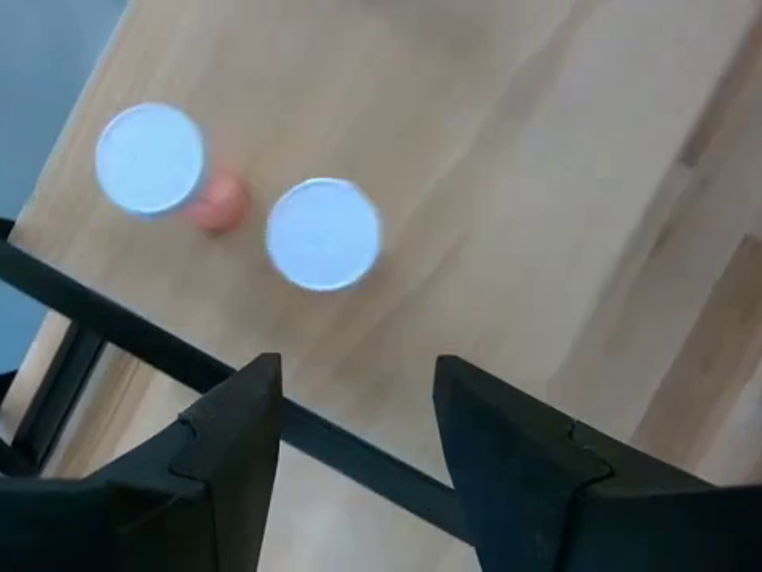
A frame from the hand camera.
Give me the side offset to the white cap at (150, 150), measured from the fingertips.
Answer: Probably 5.1 centimetres left.
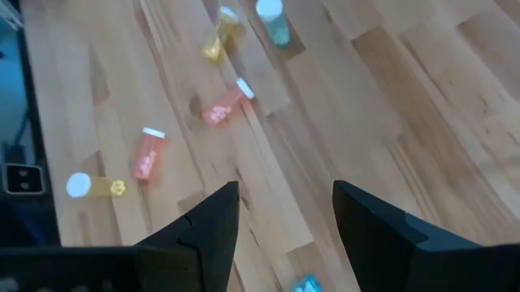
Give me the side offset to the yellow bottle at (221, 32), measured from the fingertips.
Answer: Probably 6.8 centimetres left.
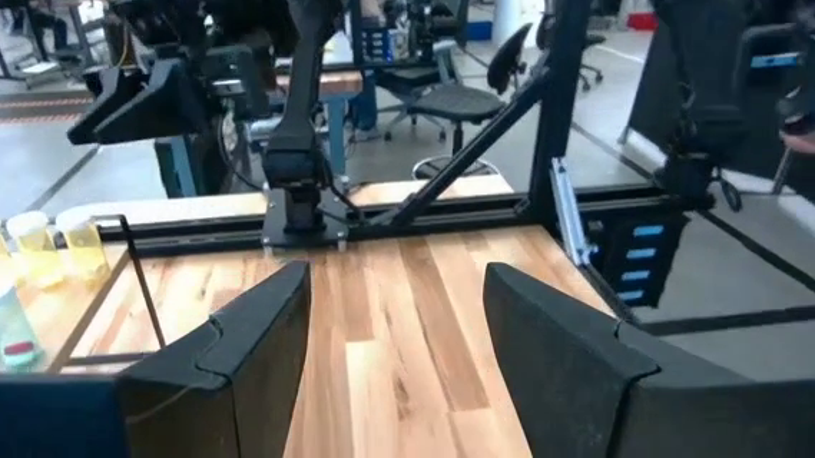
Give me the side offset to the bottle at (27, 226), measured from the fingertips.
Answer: Probably 27.4 centimetres left.
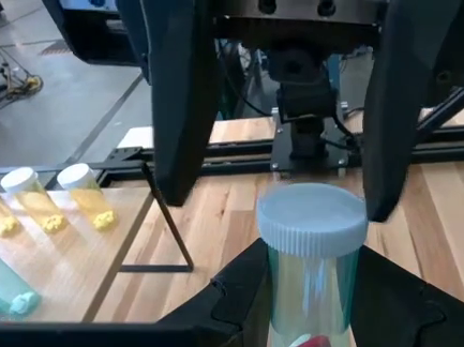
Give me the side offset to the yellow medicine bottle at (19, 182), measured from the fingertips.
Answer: Probably 23.6 centimetres left.
